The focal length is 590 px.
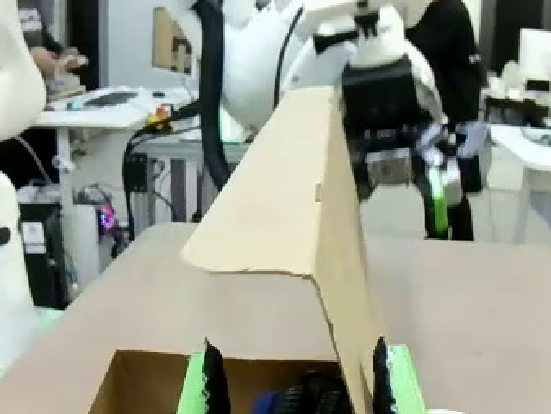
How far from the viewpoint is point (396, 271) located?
2.411 feet

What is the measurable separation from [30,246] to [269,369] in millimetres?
1821

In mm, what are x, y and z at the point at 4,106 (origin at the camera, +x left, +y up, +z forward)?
(330, 121, 667)

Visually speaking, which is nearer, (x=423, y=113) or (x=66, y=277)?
(x=423, y=113)

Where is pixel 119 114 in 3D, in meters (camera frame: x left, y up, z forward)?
(0.615, 0.362, 2.283)

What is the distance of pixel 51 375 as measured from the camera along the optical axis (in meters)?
0.495

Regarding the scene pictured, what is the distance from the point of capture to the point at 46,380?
0.485 m

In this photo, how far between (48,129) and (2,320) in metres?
1.804

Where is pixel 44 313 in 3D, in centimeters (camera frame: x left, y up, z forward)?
(33.5, -15.5, 81.2)

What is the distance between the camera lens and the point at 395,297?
66.7 cm

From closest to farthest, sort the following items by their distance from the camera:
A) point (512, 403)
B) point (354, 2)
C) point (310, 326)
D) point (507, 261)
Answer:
point (354, 2) → point (512, 403) → point (310, 326) → point (507, 261)

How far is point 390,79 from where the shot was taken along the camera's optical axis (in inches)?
15.59

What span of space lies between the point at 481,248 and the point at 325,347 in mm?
367

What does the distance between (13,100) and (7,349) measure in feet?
1.053

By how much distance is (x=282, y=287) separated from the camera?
686mm

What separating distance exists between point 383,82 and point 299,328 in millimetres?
293

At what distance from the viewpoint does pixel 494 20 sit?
5.670 metres

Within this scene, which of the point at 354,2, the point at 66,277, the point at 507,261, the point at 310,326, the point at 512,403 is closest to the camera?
the point at 354,2

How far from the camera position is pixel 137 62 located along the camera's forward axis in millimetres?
5728

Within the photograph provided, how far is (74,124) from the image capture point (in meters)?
2.130

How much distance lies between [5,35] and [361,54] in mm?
490

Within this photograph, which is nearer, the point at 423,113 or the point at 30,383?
the point at 423,113
